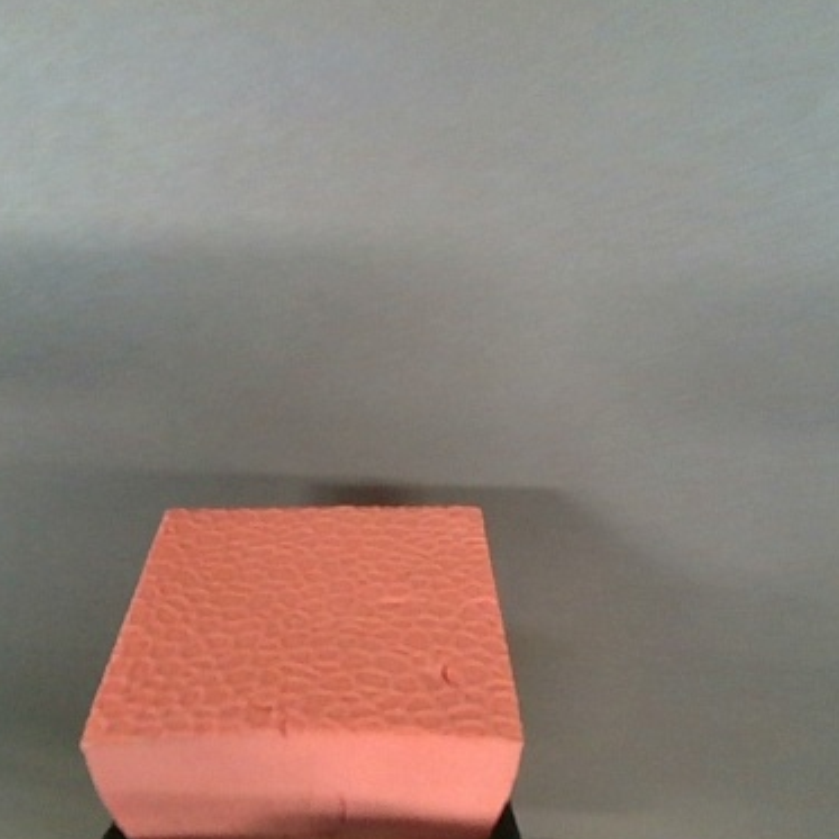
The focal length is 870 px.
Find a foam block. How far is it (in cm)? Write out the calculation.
Pixel: (302, 736)
Opposite edges: (89, 766), (518, 757)
Span in pixels = sqrt((518 - 89)^2 + (766 - 757)^2) = 429 px
True span: about 5.8 cm
Distance from the camera = focal length * true span / span in pixels = 870 * 5.8 / 429 = 11.8 cm
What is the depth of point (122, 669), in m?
0.13
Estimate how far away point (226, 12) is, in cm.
18.8
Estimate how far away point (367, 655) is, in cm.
12.8
